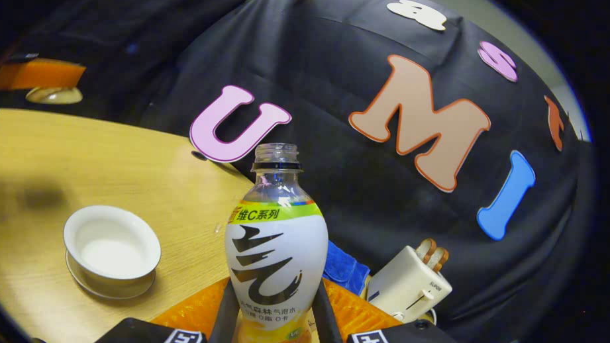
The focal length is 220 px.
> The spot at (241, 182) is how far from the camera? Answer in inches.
25.1 inches
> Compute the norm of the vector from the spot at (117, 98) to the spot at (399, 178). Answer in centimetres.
112.1 centimetres
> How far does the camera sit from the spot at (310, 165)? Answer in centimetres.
65.4 centimetres
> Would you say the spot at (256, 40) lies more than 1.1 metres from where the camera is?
No
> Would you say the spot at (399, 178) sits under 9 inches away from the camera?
No
